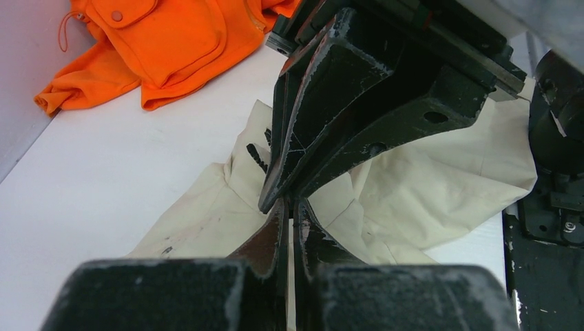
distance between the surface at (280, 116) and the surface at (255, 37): 378 millimeters.
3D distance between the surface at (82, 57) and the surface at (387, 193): 627 millimeters.
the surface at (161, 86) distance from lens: 484 millimeters.
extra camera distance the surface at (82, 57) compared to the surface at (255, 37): 81 millimeters.
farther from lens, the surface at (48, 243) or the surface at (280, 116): The surface at (48, 243).
